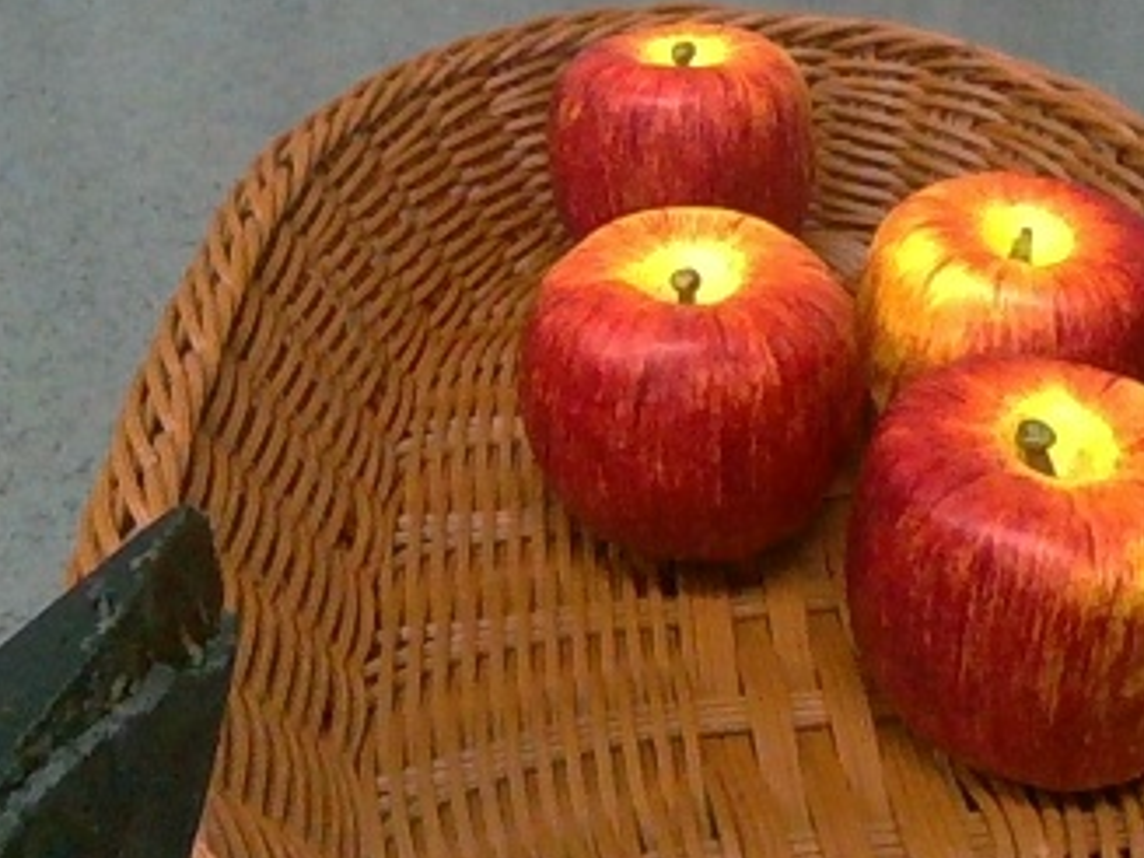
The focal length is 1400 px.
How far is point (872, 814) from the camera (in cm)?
24.0
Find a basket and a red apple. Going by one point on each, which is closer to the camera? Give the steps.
Basket: at (551, 786), depth ≈ 24.3 cm
Red apple: at (673, 117), depth ≈ 33.9 cm
Comparison: 24.3 < 33.9
Answer: basket
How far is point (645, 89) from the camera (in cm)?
34.4
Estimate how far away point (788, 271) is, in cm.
28.3
